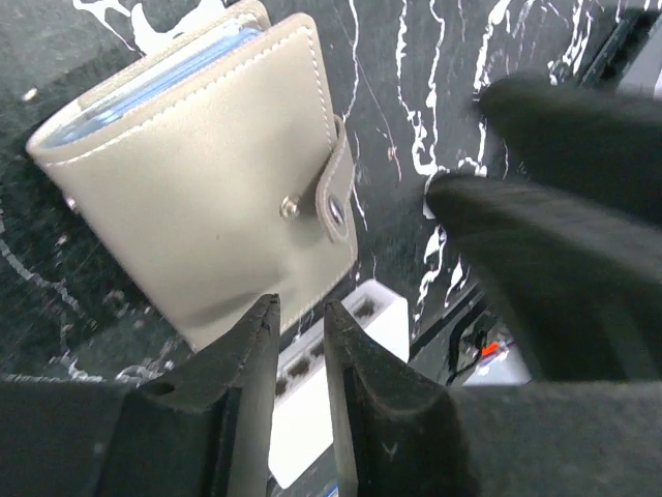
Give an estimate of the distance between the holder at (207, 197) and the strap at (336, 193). They're about 1.7in apart.
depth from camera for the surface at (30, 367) Maybe 5.0in.
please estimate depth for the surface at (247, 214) About 5.3in.
